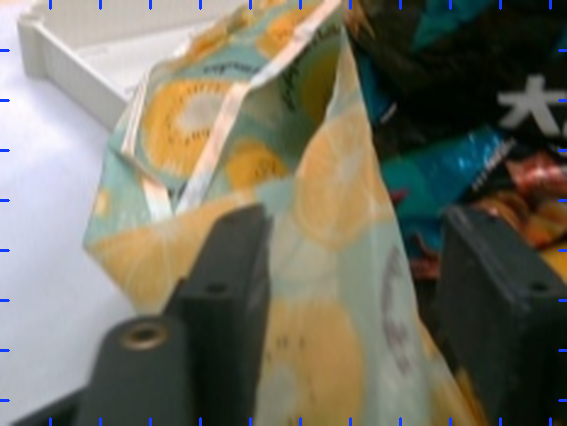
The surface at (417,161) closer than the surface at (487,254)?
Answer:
No
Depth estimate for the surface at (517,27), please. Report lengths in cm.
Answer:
Approximately 15.1 cm
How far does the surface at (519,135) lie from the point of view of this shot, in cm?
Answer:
Approximately 17.2 cm
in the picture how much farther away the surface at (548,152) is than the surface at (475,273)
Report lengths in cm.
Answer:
Approximately 9.0 cm
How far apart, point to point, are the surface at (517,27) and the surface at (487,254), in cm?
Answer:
Approximately 9.9 cm
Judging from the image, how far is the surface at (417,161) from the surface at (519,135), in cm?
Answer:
Approximately 3.5 cm
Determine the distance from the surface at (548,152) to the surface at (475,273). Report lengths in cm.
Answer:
Approximately 11.2 cm
